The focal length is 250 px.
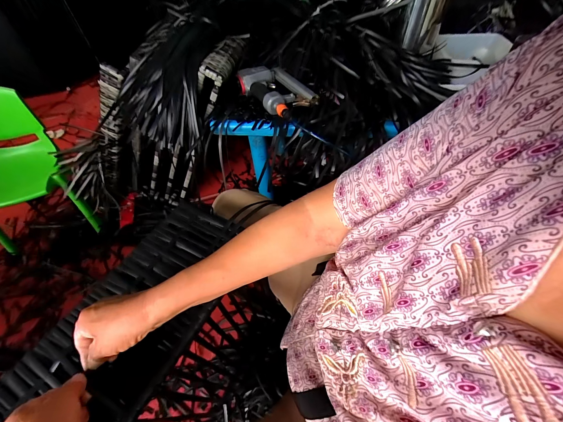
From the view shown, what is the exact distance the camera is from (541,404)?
11.9 centimetres

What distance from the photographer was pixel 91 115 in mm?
1822

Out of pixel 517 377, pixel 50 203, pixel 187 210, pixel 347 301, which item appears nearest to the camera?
pixel 517 377

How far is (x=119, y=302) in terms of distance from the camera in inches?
11.42

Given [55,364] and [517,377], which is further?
[55,364]

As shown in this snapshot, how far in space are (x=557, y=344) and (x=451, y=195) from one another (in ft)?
0.34

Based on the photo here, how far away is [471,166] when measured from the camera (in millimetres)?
176

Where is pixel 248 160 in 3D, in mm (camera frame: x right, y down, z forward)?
(-177, -270, 1339)

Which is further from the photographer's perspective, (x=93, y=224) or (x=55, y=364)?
(x=93, y=224)

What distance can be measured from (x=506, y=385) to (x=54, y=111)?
2.42 m

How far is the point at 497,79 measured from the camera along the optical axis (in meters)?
0.18

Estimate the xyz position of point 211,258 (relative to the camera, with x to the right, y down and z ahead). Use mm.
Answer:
(-88, 59, 310)

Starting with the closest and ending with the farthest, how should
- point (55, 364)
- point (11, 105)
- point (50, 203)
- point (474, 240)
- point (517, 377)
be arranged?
point (517, 377) < point (474, 240) < point (55, 364) < point (11, 105) < point (50, 203)

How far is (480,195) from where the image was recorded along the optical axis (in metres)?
0.17

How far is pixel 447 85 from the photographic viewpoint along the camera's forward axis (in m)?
0.72

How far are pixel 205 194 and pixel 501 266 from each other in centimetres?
113.2

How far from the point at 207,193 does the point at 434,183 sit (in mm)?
1078

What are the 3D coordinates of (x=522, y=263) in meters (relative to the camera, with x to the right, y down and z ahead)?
(0.134, 0.029, 0.137)

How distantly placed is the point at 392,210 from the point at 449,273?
0.07m

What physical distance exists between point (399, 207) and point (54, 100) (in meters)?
2.38

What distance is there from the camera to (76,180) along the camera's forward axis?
96.2cm

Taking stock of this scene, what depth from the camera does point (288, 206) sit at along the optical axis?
331mm

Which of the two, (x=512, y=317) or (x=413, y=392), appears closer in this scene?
(x=512, y=317)
